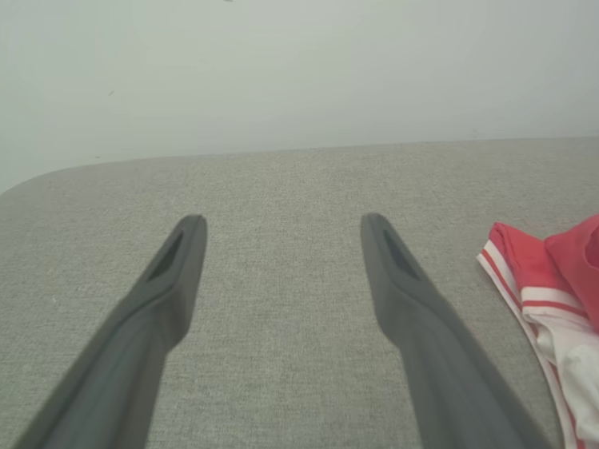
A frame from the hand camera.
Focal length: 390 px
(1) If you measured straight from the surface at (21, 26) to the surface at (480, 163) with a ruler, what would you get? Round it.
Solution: 67 cm
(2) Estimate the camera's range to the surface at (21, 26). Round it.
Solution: 55 cm
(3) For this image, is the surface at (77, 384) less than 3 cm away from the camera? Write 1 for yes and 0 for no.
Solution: 0
